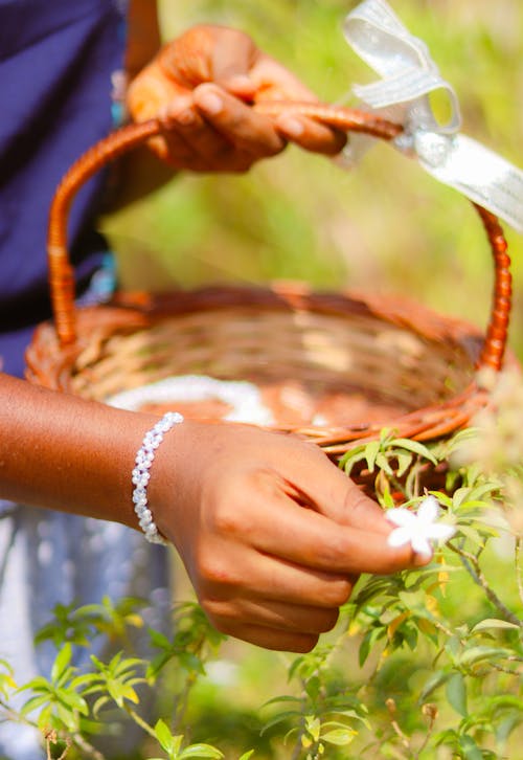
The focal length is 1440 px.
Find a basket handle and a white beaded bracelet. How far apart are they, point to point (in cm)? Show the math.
Basket handle: pixel (273, 107), depth ~ 75.0 cm
White beaded bracelet: pixel (145, 474), depth ~ 58.6 cm
Gap in the image plane ~ 18.9 cm
Depth gap = 75.0 - 58.6 = 16.4 cm
Straight-line distance = sqrt(gap in the image plane**2 + depth gap**2) = sqrt(18.9**2 + 16.4**2) = 25.0 cm
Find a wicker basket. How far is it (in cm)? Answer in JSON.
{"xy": [274, 333], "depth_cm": 92.9}
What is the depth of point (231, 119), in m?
0.731
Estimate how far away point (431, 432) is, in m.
0.652
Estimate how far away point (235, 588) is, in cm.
55.5
